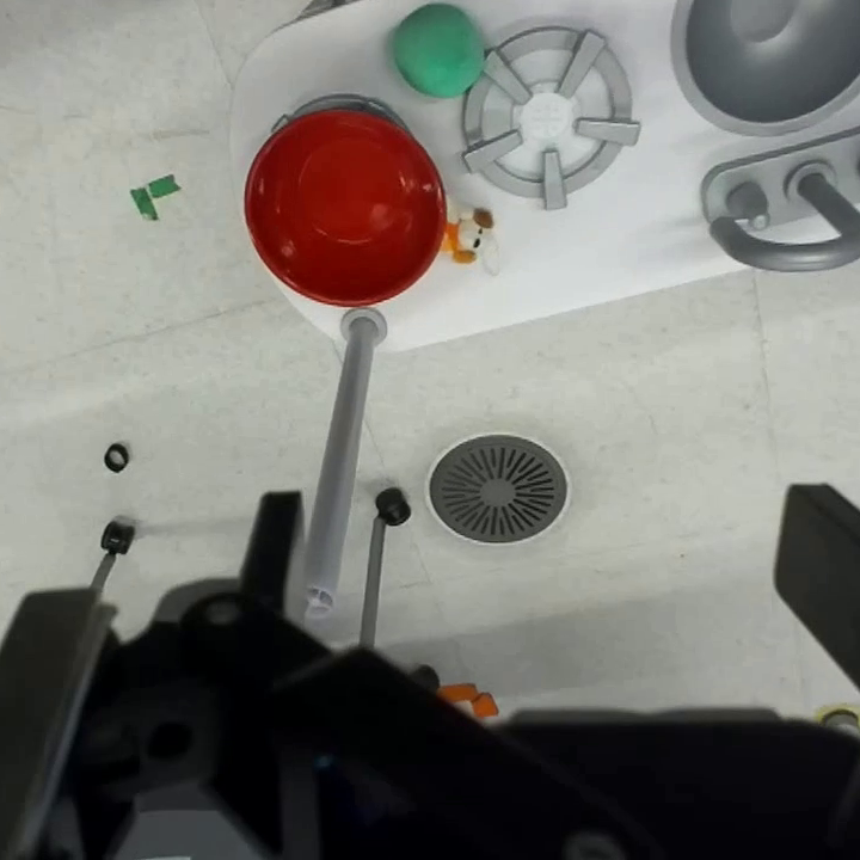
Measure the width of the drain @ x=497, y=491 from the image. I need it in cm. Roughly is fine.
about 23 cm
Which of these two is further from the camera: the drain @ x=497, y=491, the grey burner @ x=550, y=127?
the drain
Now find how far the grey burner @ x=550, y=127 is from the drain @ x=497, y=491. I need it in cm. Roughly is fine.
about 83 cm
